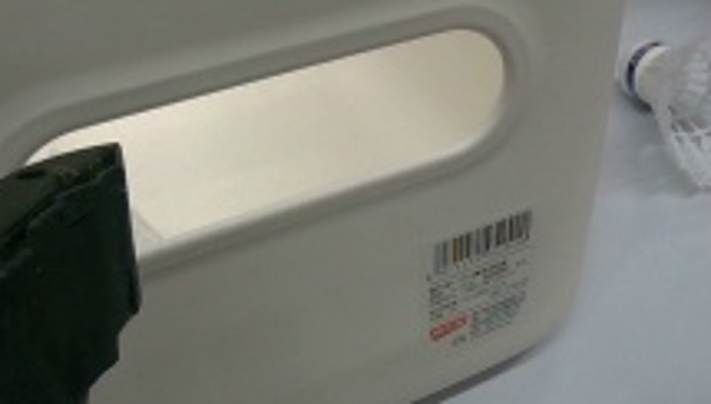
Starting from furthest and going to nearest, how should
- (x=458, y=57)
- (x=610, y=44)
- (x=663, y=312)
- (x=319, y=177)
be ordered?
(x=319, y=177), (x=458, y=57), (x=663, y=312), (x=610, y=44)

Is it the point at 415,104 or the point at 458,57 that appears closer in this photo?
the point at 458,57

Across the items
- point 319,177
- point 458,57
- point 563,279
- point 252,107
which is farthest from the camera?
point 252,107

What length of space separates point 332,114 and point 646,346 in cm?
15.9

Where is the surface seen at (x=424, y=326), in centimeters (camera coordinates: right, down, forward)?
(1.6, 2.9, 16.8)

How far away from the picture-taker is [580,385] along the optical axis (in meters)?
0.192

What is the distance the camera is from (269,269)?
14.0 centimetres

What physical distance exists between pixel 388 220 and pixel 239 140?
16.3 centimetres

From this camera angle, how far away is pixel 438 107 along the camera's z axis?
10.76 inches

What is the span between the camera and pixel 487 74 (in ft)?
0.756

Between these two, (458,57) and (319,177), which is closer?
(458,57)

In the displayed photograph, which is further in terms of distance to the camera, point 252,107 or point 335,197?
point 252,107

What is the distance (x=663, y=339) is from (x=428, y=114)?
123 mm

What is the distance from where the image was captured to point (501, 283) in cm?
17.1

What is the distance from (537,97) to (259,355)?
3.06 inches

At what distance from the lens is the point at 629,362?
0.195 meters

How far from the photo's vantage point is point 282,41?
0.115m

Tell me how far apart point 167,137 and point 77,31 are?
20.6cm

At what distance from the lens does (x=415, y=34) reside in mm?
123

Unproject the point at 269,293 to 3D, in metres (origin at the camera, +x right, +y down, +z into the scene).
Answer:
(-0.016, 0.017, 0.143)

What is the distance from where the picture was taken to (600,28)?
0.140 metres

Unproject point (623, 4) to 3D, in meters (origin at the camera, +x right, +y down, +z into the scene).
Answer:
(0.056, -0.041, 0.143)
